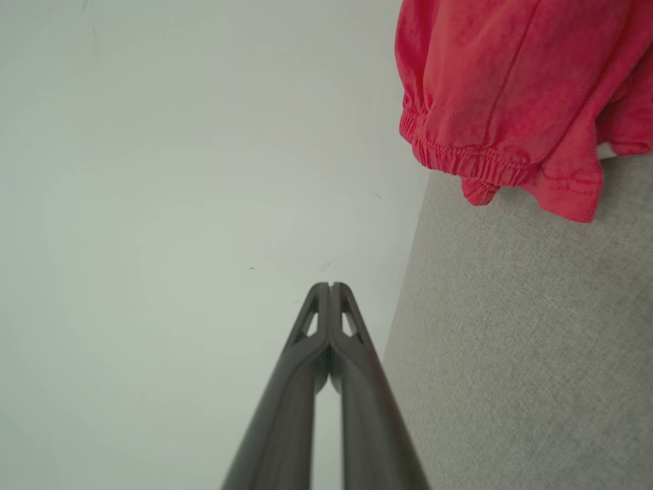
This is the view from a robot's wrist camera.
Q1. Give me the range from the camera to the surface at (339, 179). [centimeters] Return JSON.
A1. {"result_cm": 61.2}

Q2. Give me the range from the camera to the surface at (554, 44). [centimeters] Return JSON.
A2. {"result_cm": 10.7}

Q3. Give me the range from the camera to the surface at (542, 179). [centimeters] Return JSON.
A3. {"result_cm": 15.0}

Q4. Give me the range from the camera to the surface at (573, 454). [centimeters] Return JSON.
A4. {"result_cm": 13.8}

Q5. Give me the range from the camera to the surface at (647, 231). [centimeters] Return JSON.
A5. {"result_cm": 11.7}

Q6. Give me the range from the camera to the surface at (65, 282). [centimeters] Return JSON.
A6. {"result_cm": 67.9}

